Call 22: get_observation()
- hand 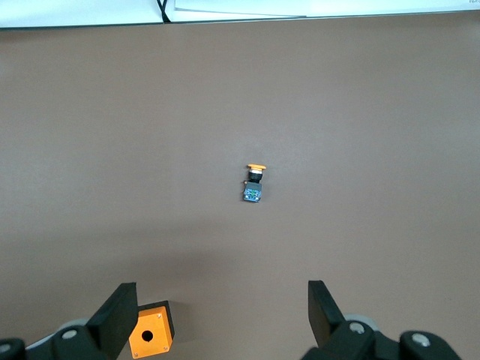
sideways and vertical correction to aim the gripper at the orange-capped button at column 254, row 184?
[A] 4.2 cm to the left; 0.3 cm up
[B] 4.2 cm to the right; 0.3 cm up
[B] 4.2 cm to the right; 0.3 cm up
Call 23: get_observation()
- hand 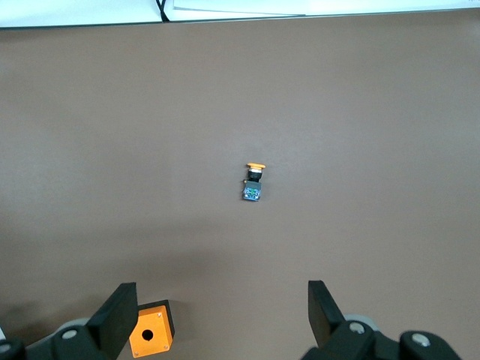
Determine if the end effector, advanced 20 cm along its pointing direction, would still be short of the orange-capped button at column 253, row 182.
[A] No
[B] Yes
[B] Yes
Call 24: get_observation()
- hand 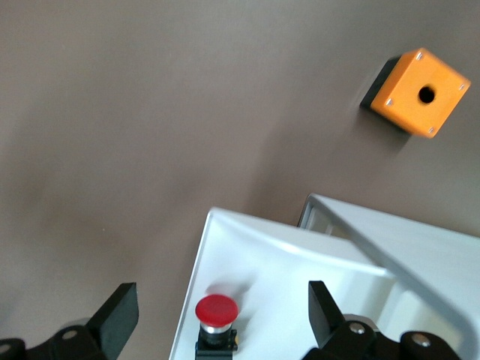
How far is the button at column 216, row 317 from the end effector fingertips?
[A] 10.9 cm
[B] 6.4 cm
[A] 10.9 cm
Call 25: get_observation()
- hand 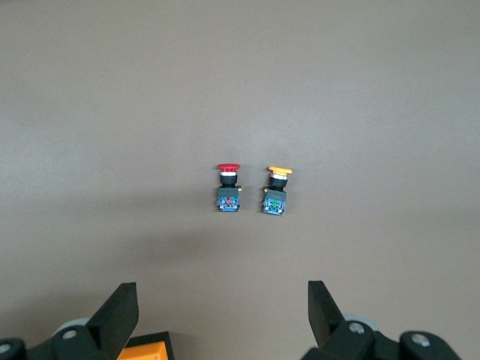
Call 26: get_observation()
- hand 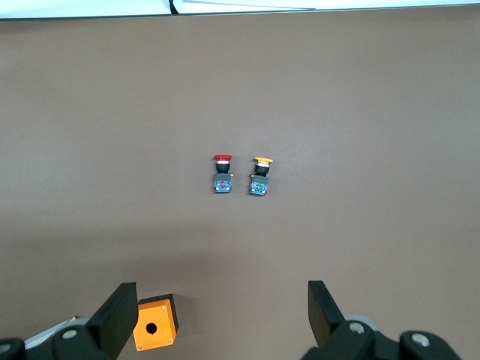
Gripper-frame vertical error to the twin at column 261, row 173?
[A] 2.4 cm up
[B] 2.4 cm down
[A] 2.4 cm up
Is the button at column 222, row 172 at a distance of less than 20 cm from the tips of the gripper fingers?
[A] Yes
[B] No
[B] No
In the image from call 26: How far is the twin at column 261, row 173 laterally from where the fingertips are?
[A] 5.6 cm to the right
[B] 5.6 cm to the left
[A] 5.6 cm to the right
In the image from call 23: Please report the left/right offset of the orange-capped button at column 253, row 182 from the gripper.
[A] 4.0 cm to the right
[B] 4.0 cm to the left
[A] 4.0 cm to the right
